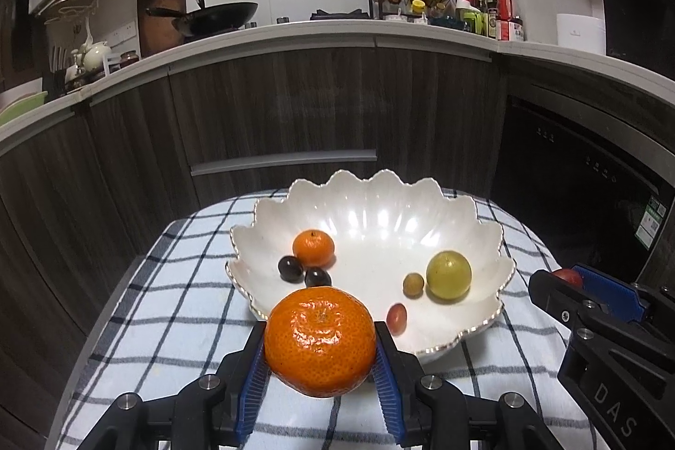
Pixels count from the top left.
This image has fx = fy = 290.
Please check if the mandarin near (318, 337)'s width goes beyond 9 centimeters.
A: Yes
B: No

B

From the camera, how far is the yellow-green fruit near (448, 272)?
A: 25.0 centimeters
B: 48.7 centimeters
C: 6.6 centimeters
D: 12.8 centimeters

A

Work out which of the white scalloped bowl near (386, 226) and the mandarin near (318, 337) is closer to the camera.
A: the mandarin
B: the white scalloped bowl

A

